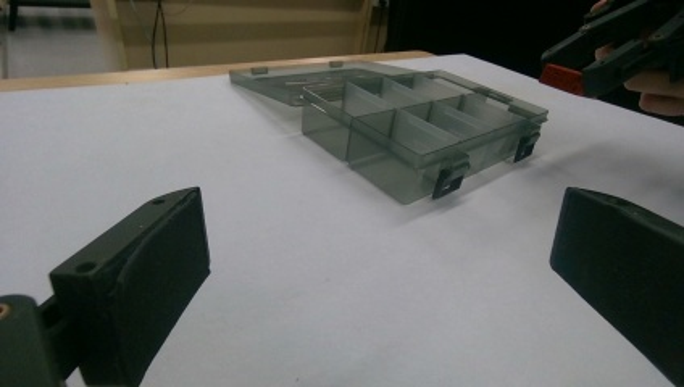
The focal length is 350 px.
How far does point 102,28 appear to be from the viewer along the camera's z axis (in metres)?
1.49

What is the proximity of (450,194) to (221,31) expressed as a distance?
1515 millimetres

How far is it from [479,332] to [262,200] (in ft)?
0.48

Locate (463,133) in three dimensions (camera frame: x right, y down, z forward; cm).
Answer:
(10.2, -5.1, 29.2)

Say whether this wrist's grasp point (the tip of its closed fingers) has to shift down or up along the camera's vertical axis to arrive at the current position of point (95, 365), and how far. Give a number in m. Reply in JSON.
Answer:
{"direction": "down", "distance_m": 0.027}

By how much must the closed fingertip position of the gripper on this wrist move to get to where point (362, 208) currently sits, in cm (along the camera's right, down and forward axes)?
(0.4, 0.8, 12.2)

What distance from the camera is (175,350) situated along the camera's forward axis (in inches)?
5.48

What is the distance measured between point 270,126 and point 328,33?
1642 mm

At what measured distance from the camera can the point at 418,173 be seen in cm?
22.5

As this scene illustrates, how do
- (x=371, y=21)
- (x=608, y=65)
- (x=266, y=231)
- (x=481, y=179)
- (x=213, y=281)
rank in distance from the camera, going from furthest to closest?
(x=371, y=21)
(x=481, y=179)
(x=608, y=65)
(x=266, y=231)
(x=213, y=281)

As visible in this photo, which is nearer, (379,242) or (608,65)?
(379,242)

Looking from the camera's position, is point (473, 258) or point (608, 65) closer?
point (473, 258)

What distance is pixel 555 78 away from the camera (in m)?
0.26

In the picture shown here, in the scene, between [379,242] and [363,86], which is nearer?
[379,242]

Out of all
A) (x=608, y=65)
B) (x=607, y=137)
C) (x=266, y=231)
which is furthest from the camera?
(x=607, y=137)

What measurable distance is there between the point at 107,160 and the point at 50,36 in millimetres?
3315

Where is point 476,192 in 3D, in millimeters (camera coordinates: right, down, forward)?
(104, -1, 270)

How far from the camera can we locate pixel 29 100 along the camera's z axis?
11.40 inches

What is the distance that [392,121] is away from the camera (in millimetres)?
282

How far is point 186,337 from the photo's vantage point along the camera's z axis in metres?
0.14

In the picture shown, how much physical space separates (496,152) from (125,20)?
1.47 m

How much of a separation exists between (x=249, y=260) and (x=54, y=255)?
92mm

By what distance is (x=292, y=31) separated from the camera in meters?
1.66

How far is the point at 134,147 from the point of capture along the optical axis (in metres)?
0.26

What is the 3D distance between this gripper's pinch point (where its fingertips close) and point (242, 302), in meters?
0.09

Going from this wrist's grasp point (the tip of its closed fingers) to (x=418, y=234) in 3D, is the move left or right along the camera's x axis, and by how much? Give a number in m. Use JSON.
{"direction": "right", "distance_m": 0.038}

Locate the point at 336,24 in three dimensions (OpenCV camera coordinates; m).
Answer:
(-0.029, -0.858, 1.774)
